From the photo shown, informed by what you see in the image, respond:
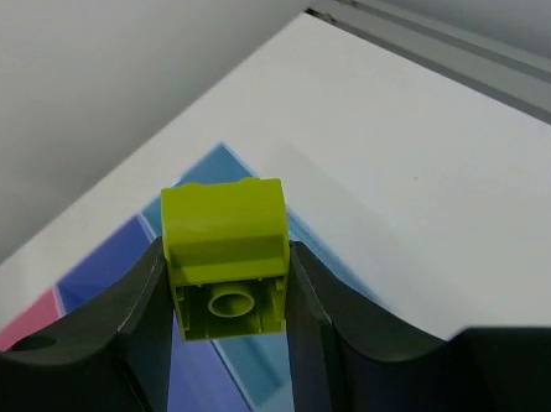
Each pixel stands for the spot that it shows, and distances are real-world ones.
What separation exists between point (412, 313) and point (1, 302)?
1.234ft

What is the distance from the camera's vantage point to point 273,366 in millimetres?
296

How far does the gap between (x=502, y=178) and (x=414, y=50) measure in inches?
6.19

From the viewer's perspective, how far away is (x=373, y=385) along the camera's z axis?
0.056 metres

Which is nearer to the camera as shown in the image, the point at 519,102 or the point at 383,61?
the point at 519,102

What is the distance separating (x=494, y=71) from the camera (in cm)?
35.6

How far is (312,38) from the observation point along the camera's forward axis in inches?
18.64

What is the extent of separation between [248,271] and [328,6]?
0.452m

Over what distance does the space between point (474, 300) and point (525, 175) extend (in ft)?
0.281

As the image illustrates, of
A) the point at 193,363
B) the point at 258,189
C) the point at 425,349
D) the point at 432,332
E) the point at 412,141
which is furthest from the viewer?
the point at 412,141

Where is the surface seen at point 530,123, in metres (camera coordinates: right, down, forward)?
(0.162, -0.053, 0.318)

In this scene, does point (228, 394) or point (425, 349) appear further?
point (228, 394)

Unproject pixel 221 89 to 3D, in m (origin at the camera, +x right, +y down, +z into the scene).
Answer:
(-0.056, -0.120, 0.494)

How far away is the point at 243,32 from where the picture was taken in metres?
0.584

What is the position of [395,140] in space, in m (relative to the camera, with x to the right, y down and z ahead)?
(0.086, -0.048, 0.358)

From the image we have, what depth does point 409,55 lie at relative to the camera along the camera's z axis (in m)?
0.410

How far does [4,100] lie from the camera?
0.495 m

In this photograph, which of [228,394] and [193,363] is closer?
[228,394]

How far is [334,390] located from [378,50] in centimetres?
39.1

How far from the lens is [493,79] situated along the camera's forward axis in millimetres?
352

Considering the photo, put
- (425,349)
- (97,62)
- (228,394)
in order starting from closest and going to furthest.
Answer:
(425,349), (228,394), (97,62)

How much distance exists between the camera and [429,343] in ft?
0.249

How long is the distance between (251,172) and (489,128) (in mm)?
161
